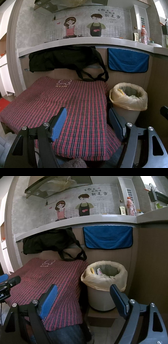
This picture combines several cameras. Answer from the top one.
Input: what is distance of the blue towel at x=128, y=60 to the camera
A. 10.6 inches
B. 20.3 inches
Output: B
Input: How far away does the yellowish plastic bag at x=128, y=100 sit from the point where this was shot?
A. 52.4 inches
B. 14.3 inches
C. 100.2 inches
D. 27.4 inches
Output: B
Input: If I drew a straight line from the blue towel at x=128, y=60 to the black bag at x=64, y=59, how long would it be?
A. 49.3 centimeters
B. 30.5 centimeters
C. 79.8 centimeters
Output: A
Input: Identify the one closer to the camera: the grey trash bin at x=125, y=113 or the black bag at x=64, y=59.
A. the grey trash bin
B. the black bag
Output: A
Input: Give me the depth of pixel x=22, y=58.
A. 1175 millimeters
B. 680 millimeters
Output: B
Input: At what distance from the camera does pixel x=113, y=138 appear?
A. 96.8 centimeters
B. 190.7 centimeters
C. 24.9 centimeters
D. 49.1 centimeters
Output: C
